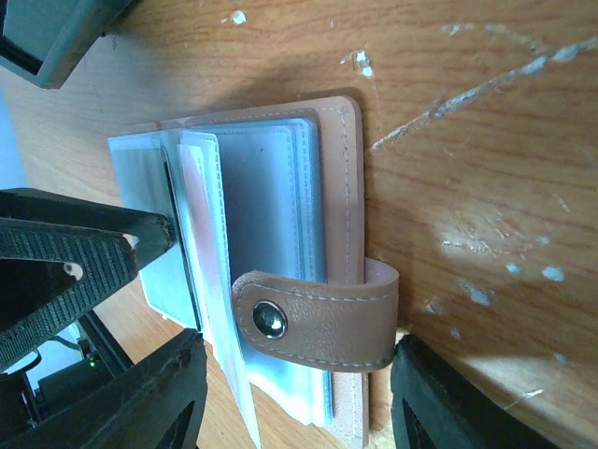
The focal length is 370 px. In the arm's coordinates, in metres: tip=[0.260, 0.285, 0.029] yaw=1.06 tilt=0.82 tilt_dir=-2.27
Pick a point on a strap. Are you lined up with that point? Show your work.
Strap: at (339, 327)
Where the gripper would land if it went straight down: (304, 347)
Offset right in the picture ≈ 0.013 m
Offset up in the picture ≈ 0.013 m
Picture right, in the arm's axes = (cos(yaw), sin(yaw)) = (cos(1.06), sin(1.06)) = (0.489, 0.872)
Picture up, in the arm's axes = (-sin(yaw), cos(yaw)) = (-0.872, 0.489)
Move = offset right × picture right + offset up × picture up = 0.013 × (0.489, 0.872) + 0.013 × (-0.872, 0.489) = (-0.005, 0.018) m
Target = tip + move = (0.260, 0.285) + (-0.005, 0.018) = (0.255, 0.303) m
Distance to move = √((-0.005)² + 0.018²) = 0.019 m
Lined up (within 0.02 m)? 0.019 < 0.02, so yes
